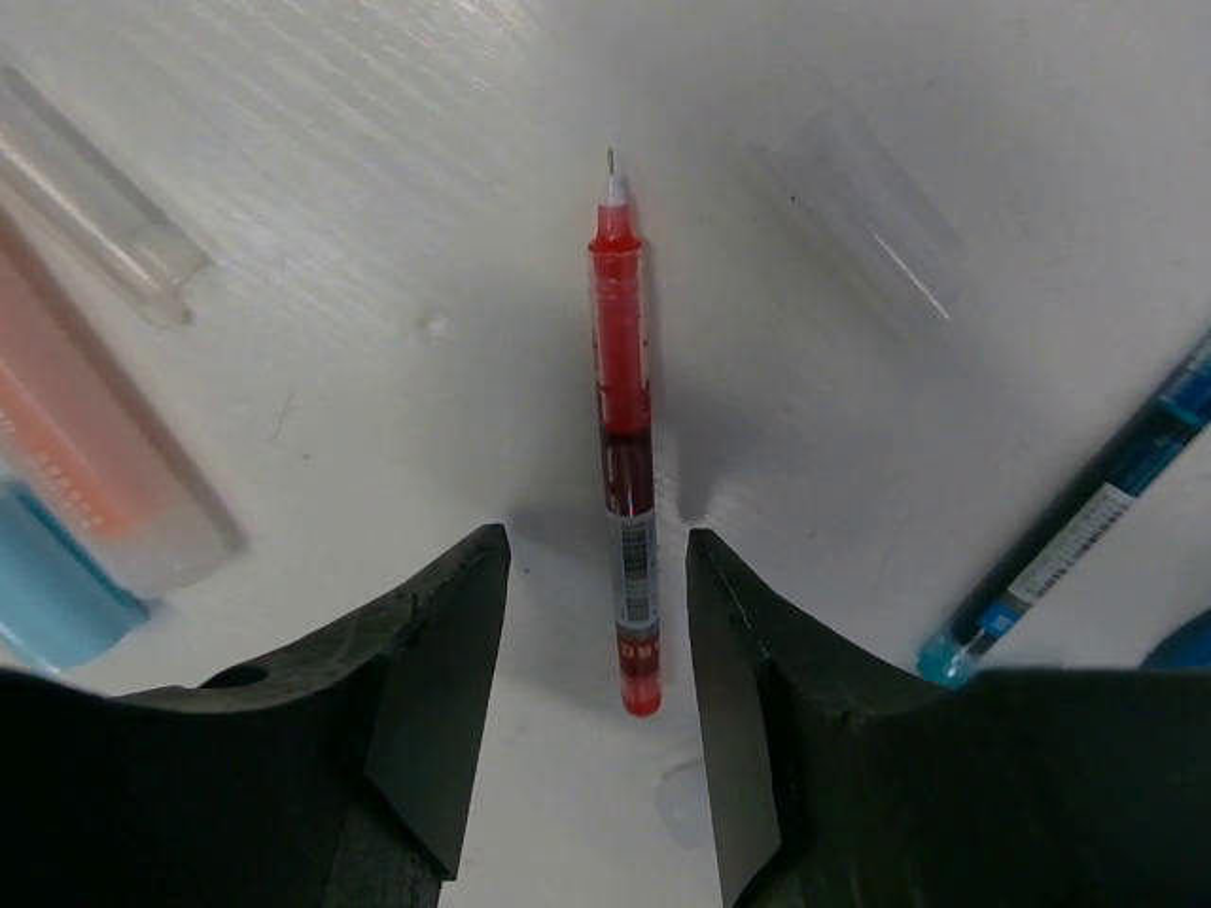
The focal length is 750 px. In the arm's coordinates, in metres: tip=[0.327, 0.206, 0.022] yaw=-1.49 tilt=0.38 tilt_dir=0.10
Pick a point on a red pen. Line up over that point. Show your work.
Red pen: at (615, 250)
Where the gripper would land: (594, 524)
Gap right in the picture: about 0.005 m
Gap up in the picture: about 0.058 m
Picture right, in the arm's axes = (cos(yaw), sin(yaw)) = (cos(-1.49), sin(-1.49)) = (0.081, -0.997)
Picture up, in the arm's axes = (-sin(yaw), cos(yaw)) = (0.997, 0.081)
Move = gap right * picture right + gap up * picture up = 0.005 * (0.081, -0.997) + 0.058 * (0.997, 0.081) = (0.058, 0.000) m
Goal = tip + move = (0.327, 0.206) + (0.058, 0.000) = (0.385, 0.206) m
Length of the move = sqrt(0.058^2 + 0.000^2) = 0.058 m
Lined up before the move (within 0.02 m)? 0.058 >= 0.02, so no
